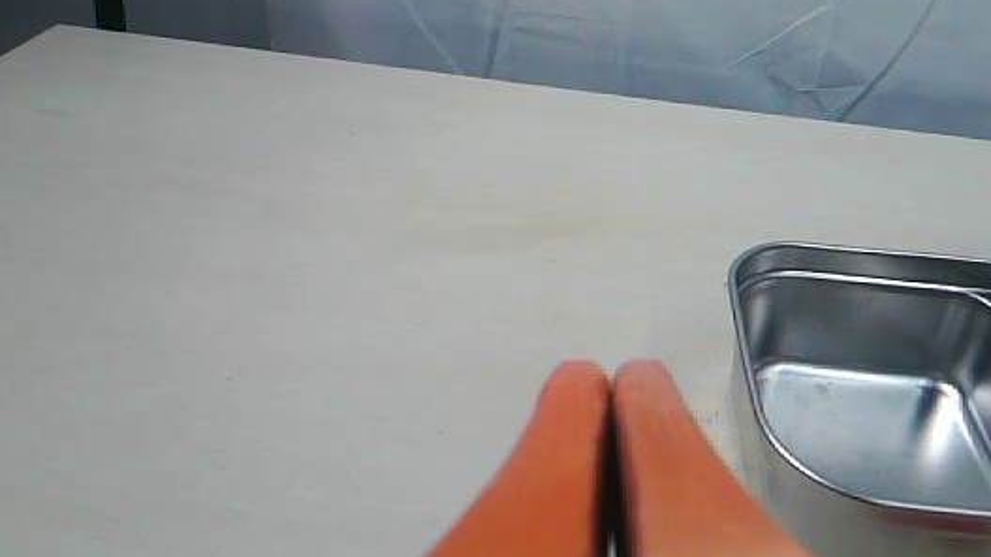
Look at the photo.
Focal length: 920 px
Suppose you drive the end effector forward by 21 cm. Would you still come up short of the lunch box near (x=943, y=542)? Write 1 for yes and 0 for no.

0

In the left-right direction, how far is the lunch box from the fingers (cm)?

10.8 cm right

